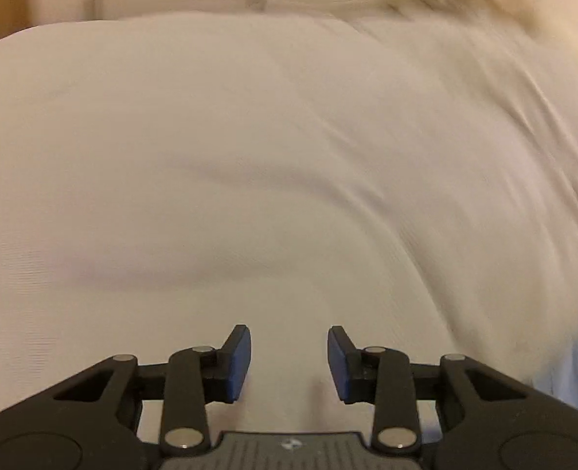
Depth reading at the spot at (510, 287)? The spot at (510, 287) lies at roughly 9.8 inches from the camera.
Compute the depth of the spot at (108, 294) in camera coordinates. The distance between the lens and the spot at (108, 294) is 7.8 inches.
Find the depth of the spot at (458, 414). The camera sees the spot at (458, 414) at a depth of 2.7 inches.
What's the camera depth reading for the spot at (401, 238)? The distance from the camera to the spot at (401, 238) is 10.6 inches.
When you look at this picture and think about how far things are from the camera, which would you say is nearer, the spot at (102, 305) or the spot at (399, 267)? In the depth comparison of the spot at (102, 305) and the spot at (399, 267), the closer one is the spot at (102, 305).
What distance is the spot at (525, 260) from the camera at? In this image, the depth of the spot at (525, 260) is roughly 10.7 inches.
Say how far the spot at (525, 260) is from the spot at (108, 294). The segment joining the spot at (525, 260) and the spot at (108, 294) has a length of 12.7 inches.
